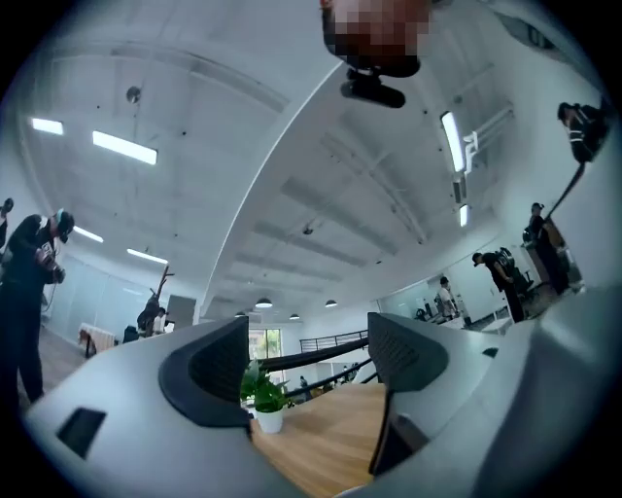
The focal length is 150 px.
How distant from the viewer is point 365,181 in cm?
278.6

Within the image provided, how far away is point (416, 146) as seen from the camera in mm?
2105

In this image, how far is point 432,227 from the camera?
4423 millimetres

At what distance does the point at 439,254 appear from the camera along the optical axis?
451.8 cm

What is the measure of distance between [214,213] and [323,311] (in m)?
6.237

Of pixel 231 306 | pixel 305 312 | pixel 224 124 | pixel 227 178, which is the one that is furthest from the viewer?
pixel 305 312

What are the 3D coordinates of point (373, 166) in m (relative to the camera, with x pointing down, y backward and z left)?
(-1.572, -2.498, -1.224)

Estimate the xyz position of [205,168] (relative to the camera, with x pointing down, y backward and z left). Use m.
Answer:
(-1.519, -2.258, 2.002)

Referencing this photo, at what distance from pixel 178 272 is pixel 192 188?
10.781 feet

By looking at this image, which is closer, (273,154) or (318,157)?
(273,154)

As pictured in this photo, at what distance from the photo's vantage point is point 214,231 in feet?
11.841

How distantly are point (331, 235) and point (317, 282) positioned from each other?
2871 mm

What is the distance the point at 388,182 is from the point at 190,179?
164.20 inches

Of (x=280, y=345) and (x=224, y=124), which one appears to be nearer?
(x=224, y=124)

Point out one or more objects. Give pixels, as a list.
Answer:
- table (322, 442)

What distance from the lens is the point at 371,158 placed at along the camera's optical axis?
2359 millimetres

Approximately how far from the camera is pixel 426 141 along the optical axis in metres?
1.984

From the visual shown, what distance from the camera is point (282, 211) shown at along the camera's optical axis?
11.104 feet
